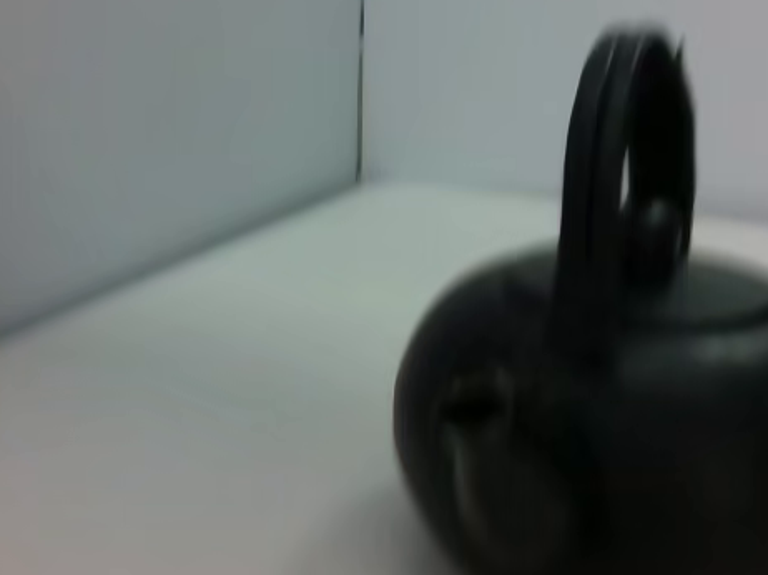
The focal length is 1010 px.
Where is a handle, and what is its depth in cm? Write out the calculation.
Position in the image: (610, 117)
Edges: (614, 331), (644, 30)
Size in pixels = sqrt((644 - 614)**2 + (331 - 30)**2) = 302 px
Real size ~ 7.9 cm
Depth = focal length * real size / size in pixels = 1010 * 7.9 / 302 = 26.4 cm
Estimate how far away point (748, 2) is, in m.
0.619
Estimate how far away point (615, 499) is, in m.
0.238
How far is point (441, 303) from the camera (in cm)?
29.8
